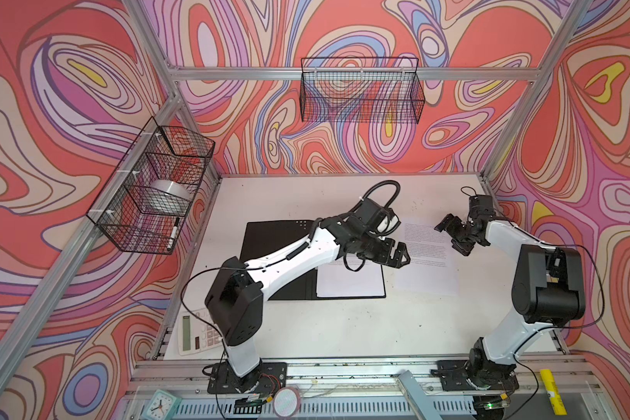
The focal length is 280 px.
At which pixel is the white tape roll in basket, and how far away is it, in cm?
(172, 187), 73.9 cm
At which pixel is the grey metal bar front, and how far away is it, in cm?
(409, 382), 71.2 cm
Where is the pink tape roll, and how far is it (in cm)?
(284, 397), 67.4 cm
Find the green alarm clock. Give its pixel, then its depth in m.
(166, 404), 0.690 m
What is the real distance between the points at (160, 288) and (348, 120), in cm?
86.3
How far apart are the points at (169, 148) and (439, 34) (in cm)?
90.6
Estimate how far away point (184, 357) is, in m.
0.767
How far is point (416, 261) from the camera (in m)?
0.981
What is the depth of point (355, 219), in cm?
63.9
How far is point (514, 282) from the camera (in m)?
0.541
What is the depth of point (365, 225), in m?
0.626
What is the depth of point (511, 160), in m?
1.122
